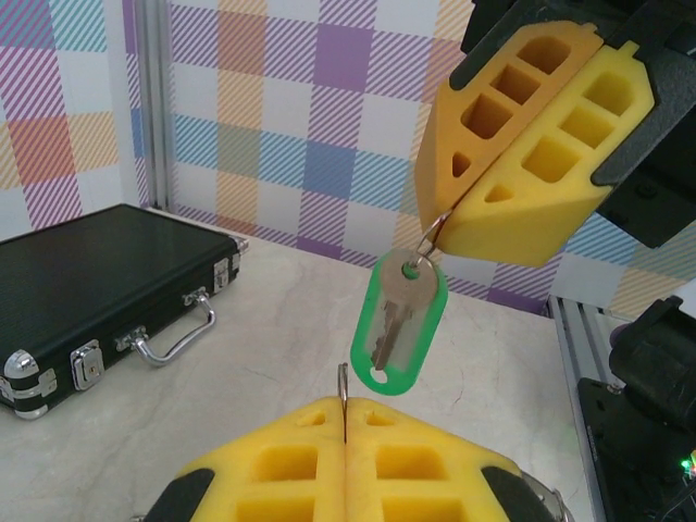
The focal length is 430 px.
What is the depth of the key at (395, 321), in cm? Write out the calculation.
Actual span: about 2.0 cm
Endpoints: (362, 310), (433, 334)
Span in the image = sqrt((433 - 362)^2 + (334 - 310)^2) = 75 px
Depth = focal length * actual span / span in the image = 430 * 2.0 / 75 = 11.5 cm
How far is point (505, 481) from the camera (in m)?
0.060
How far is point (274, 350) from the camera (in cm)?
47.0
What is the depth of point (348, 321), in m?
0.541
